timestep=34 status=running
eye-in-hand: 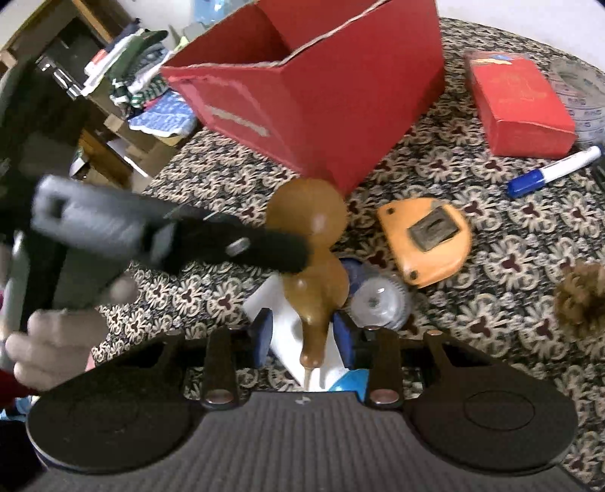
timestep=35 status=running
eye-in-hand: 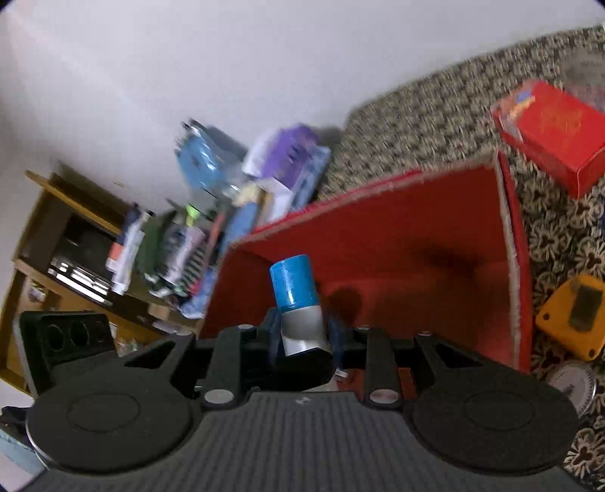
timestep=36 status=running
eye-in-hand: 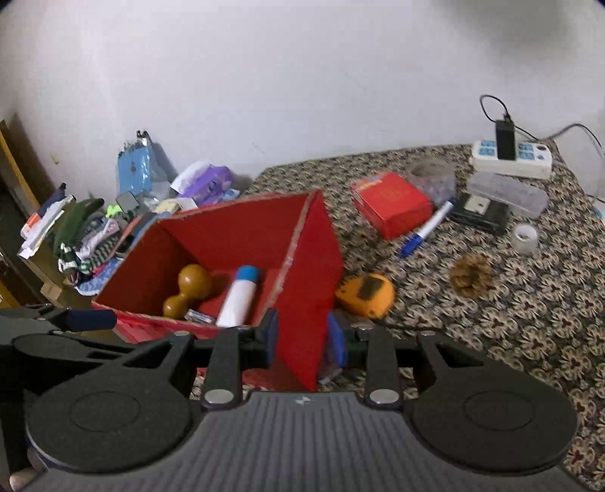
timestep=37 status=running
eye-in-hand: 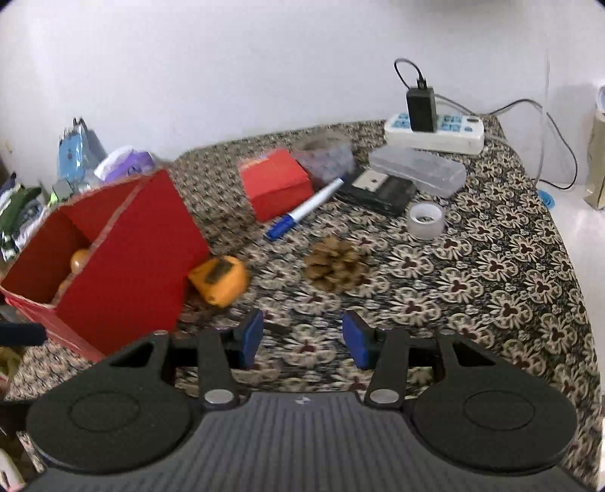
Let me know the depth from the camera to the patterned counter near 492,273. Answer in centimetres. 22.4 cm
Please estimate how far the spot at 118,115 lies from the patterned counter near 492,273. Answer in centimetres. 98.2 cm
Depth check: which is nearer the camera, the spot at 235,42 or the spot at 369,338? the spot at 369,338
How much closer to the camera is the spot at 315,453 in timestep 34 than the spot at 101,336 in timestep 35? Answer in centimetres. 12.2 cm
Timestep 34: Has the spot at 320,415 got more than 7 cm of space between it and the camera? no
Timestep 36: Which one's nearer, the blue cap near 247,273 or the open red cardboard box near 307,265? the open red cardboard box
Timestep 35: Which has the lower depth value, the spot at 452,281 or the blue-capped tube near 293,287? the blue-capped tube near 293,287
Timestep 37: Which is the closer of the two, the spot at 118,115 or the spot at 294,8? the spot at 294,8
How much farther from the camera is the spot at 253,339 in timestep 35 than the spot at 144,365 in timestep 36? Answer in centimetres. 2.7 cm
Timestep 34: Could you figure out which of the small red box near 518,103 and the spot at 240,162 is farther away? the spot at 240,162
